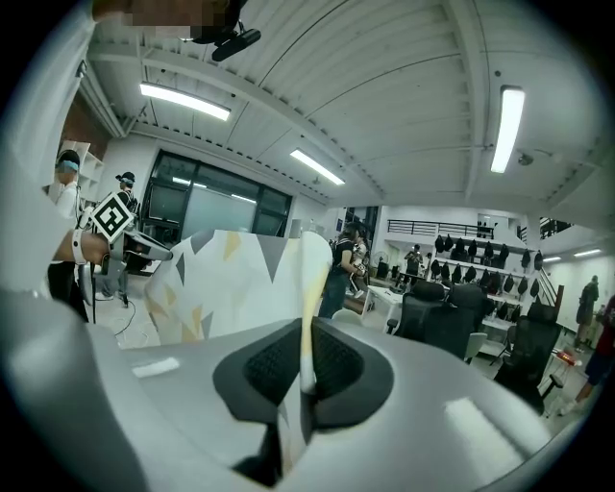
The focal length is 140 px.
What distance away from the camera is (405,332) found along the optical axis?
3.919ft

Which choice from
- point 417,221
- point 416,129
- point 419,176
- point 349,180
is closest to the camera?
point 416,129

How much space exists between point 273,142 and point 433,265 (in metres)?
3.525

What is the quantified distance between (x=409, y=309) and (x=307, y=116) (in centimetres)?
266.4

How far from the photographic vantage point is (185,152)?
2.204 metres

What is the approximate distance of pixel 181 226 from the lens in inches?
101.08

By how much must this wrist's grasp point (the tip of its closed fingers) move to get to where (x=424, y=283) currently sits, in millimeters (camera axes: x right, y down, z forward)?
(1279, 334, 1211)

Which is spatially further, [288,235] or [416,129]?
[288,235]

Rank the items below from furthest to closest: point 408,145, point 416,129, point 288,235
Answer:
point 288,235
point 408,145
point 416,129

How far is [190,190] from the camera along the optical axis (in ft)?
8.498

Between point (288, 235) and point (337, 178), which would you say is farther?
point (288, 235)

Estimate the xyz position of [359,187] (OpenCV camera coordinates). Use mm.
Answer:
(1344, -1561, 3465)

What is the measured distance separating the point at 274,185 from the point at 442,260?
13.482 ft

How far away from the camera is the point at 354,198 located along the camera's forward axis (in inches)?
161.20

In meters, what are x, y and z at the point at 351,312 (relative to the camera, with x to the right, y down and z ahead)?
(0.342, 0.505, 1.064)

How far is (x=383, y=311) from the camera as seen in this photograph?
3.046 m

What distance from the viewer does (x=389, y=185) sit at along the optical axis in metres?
2.937

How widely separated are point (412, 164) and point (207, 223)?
170.32 inches

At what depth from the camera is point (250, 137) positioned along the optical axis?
2166mm

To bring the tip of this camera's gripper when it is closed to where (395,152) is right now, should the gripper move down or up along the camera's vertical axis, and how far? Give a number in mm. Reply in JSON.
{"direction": "up", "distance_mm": 1572}

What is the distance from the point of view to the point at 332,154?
2072 mm

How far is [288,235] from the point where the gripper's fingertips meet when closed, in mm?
4045

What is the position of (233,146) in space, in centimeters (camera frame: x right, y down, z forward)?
(-154.6, -211.9, 246.5)

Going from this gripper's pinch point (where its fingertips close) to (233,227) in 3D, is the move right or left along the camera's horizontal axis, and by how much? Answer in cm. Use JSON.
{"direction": "left", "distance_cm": 182.1}

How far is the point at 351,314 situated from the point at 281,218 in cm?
364.0

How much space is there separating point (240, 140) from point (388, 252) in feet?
24.857

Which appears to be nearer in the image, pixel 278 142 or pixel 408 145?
pixel 408 145
